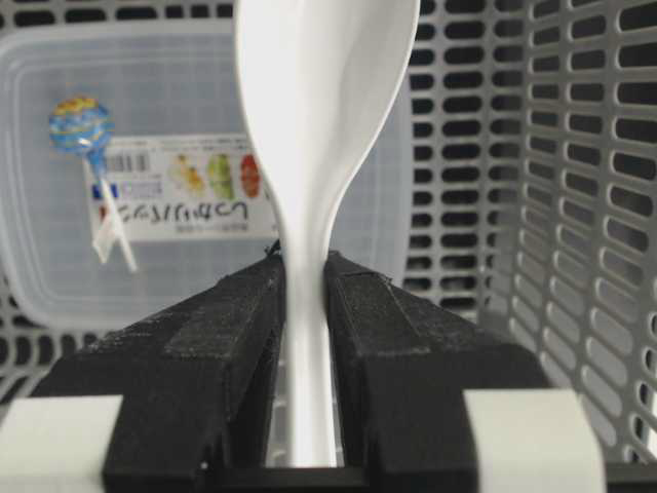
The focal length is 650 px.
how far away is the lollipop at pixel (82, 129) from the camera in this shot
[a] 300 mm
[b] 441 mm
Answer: [a] 300 mm
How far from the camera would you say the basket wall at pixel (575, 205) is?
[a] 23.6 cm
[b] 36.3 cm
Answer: [b] 36.3 cm
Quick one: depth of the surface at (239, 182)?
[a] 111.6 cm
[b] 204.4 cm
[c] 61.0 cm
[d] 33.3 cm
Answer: [d] 33.3 cm
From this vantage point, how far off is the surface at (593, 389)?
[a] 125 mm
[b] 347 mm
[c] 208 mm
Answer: [b] 347 mm
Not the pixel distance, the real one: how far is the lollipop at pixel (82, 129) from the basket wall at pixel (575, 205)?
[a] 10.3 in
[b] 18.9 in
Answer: [a] 10.3 in
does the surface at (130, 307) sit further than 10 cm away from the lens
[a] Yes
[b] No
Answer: [a] Yes
